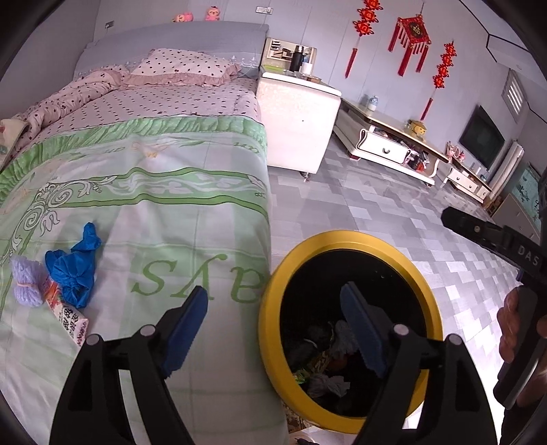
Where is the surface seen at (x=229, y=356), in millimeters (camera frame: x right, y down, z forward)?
(-44, 123, 181)

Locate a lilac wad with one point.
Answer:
(27,282)

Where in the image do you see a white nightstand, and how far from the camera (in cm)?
[293, 126], 106.0 cm

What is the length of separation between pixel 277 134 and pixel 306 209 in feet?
1.494

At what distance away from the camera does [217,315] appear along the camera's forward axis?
20.7cm

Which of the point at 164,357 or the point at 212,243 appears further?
the point at 212,243

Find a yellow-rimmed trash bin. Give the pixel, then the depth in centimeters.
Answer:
(273,308), 20.1 centimeters

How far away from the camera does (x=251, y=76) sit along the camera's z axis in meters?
1.383

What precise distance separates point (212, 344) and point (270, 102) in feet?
3.626

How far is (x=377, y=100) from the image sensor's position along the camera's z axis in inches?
67.32

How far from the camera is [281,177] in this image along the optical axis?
127.7 cm

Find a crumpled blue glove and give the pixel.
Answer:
[73, 270]

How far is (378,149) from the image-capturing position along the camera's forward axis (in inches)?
66.21

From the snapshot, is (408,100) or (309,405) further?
(408,100)

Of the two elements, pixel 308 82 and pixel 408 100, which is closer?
pixel 308 82

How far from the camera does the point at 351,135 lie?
5.759 feet

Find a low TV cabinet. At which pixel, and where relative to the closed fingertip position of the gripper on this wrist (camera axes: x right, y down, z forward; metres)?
(390, 144), offset (1.105, -0.877, 1.507)

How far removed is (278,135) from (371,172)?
106.8cm

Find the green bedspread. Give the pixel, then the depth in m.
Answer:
(170,219), 0.278 m

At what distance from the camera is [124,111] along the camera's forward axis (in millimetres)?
657

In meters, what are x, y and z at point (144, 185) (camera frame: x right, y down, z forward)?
(-0.228, -0.086, 0.314)

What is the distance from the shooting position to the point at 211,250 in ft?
0.847

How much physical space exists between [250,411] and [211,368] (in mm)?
59
